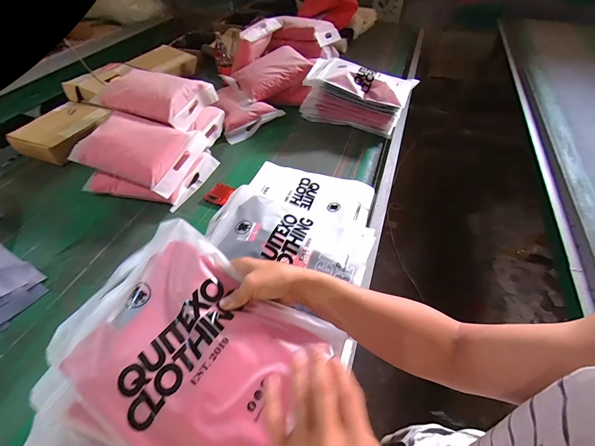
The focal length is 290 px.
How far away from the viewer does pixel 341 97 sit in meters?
1.05

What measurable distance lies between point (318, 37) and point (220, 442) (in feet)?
4.44

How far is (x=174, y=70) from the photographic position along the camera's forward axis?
4.540 ft

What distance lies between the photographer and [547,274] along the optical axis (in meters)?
1.68

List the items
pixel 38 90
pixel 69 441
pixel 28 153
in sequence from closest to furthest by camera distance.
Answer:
1. pixel 69 441
2. pixel 28 153
3. pixel 38 90

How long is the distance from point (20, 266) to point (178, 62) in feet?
3.64

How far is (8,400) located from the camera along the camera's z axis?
21.12 inches

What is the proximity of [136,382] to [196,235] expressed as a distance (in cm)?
20.5

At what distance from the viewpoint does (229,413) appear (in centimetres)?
33.6

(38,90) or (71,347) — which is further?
(38,90)

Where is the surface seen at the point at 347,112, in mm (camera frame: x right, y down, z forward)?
(181, -405, 1073)

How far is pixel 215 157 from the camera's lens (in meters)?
0.98

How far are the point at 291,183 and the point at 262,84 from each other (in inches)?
17.78

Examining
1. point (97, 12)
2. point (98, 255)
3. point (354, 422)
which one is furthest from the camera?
point (97, 12)

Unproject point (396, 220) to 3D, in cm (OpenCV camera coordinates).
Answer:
(69.6, -1.6, 205.6)

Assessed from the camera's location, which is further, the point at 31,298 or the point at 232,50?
the point at 232,50

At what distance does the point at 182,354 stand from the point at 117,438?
103 millimetres

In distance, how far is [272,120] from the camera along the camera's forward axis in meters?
1.13

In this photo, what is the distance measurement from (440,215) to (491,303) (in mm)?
635

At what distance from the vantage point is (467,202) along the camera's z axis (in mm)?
1890

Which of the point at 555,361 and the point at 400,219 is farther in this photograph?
the point at 400,219

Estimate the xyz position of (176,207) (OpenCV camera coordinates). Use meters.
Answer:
(-0.339, -0.044, 0.826)

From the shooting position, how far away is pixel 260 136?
3.624 feet
